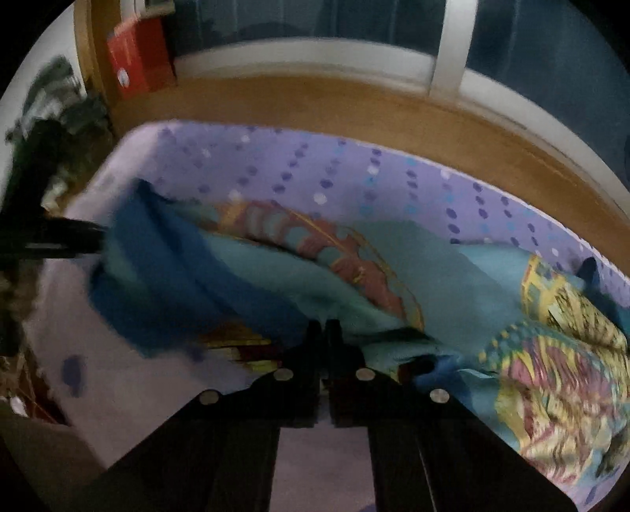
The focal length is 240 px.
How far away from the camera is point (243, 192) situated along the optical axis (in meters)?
0.229

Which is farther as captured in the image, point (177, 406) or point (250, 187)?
point (250, 187)

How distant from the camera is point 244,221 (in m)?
0.182

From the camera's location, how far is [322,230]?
7.02 inches

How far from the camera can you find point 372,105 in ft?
0.811

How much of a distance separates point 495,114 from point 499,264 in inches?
10.72

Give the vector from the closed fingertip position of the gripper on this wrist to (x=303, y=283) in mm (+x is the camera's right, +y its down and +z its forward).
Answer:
(-11, -25, 25)

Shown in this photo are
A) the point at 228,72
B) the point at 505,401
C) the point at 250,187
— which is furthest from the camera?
the point at 228,72

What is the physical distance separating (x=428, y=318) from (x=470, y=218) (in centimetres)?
13.2

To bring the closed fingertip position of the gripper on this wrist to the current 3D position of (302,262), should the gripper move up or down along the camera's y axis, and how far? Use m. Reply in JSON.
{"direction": "up", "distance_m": 0.039}

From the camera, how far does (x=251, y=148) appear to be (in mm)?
273

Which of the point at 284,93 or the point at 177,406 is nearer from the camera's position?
the point at 177,406

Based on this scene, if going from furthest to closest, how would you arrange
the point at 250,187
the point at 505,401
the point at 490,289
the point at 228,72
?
the point at 228,72, the point at 250,187, the point at 490,289, the point at 505,401

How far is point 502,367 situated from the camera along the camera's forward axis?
13.2cm

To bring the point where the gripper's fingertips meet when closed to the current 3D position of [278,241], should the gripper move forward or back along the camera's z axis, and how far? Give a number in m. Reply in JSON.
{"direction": "forward", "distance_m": 0.044}

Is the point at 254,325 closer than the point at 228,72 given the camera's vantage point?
Yes

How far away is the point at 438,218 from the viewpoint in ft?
0.692

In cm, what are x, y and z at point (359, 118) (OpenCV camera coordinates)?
(5.2, -18.7, 26.4)

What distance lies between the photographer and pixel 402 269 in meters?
0.173

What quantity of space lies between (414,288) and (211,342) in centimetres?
14.7

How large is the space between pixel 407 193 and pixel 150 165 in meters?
0.348

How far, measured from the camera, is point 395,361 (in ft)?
0.436

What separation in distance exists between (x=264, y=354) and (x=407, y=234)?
0.456 ft

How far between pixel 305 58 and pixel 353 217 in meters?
0.314

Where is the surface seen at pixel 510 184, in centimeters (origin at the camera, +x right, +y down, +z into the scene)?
(25.6, -10.9, 23.7)

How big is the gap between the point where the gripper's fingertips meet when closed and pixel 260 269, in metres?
0.059

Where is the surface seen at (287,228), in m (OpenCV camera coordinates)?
(-0.023, -0.028, 0.177)
